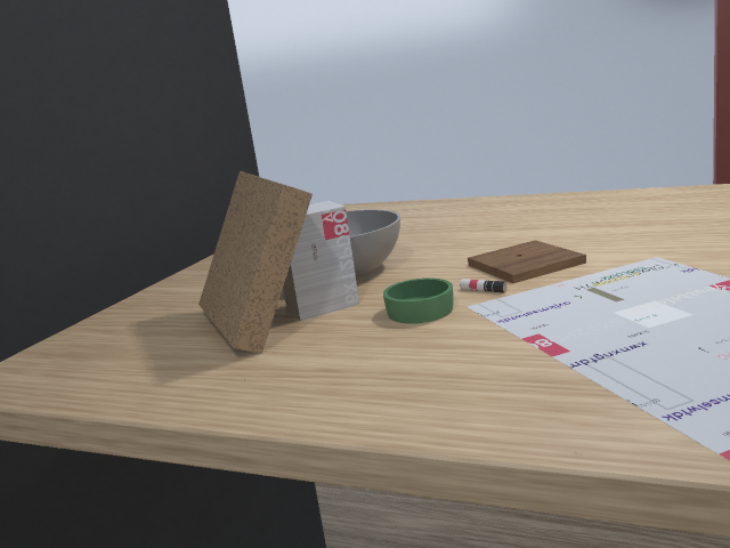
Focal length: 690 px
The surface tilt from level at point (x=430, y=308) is 85°.
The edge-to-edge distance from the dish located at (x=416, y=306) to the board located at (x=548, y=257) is 2.8 in.
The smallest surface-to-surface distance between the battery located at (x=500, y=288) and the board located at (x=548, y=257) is 0.8 in.
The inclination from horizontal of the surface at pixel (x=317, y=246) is 90°.
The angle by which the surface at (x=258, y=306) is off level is 90°.
